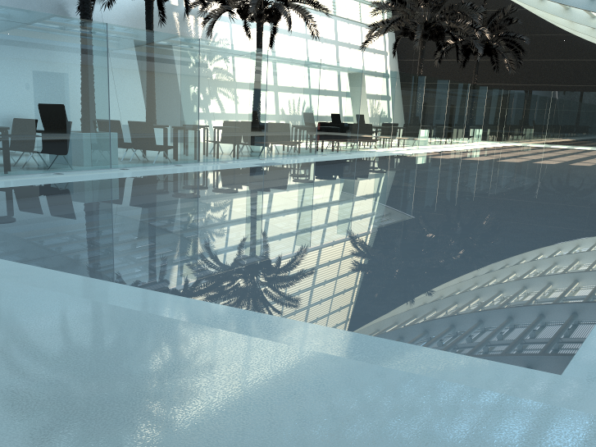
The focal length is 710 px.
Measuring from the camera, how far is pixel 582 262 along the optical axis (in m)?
7.04

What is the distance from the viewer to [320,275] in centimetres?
592

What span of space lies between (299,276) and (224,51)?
40.2 feet

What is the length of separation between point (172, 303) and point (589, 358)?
8.56 ft

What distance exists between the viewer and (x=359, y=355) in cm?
387

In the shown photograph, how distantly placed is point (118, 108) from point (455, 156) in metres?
14.0

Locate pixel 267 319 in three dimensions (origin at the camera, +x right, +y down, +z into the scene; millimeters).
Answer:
(-193, 611, 4529)

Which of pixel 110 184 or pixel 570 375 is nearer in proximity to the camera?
pixel 570 375

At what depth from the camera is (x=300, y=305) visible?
4.94m

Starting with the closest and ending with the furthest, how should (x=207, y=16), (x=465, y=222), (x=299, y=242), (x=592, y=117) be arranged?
(x=299, y=242) → (x=465, y=222) → (x=207, y=16) → (x=592, y=117)

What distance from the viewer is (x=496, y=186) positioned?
574 inches

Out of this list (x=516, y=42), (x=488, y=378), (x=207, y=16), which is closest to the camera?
(x=488, y=378)

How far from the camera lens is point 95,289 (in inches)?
199

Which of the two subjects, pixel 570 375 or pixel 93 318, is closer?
pixel 570 375

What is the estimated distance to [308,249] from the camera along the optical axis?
701 centimetres

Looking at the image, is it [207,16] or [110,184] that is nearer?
[110,184]

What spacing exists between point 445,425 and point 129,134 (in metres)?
12.6

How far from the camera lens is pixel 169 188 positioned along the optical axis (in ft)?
38.6

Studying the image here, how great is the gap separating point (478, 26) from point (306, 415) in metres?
30.2

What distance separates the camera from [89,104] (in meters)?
13.6

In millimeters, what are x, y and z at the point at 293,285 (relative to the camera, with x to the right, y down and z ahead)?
(-38, 476, 5526)

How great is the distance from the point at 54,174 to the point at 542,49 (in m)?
32.9

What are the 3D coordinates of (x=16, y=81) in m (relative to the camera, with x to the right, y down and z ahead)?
(-4.67, -2.32, 12.17)
